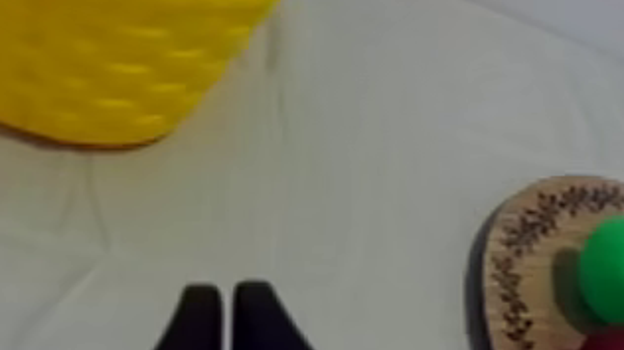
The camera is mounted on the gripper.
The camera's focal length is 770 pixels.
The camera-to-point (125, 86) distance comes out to 0.36 meters.
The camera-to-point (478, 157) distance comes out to 0.54 meters.
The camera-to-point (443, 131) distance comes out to 0.55 meters.
